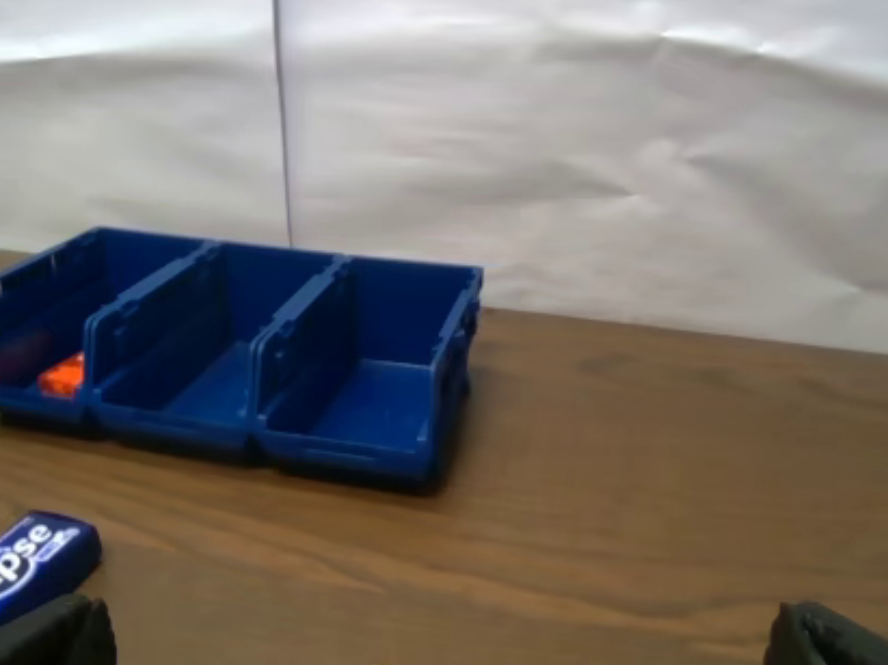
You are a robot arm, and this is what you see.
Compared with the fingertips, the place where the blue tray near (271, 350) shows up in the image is higher.
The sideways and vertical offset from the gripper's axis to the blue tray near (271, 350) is 9.8 centimeters to the left and 8.7 centimeters down.
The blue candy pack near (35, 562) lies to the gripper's left.
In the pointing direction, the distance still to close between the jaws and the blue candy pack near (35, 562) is 15.3 centimeters.
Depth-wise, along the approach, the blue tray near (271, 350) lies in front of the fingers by 26.3 centimeters.
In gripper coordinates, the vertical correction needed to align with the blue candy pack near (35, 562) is 13.5 centimeters down.
